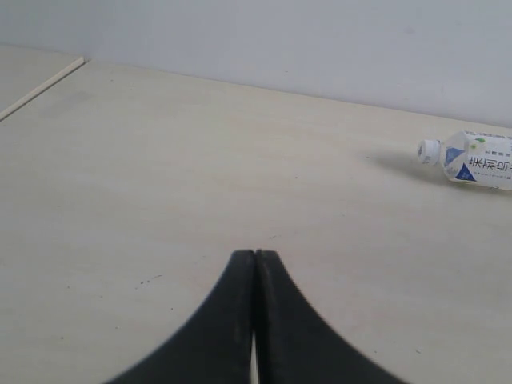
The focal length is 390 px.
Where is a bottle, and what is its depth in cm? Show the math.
Location: (477, 159)
Endpoints: (463, 182), (468, 131)
Span in the image = sqrt((468 - 463)^2 + (182 - 131)^2) = 51 px
Physical span: about 6.0 cm
Depth = focal length * physical span / span in the image = 390 * 6.0 / 51 = 45.9 cm
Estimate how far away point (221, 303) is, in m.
0.09
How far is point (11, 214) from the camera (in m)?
0.37
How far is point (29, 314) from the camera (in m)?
0.29
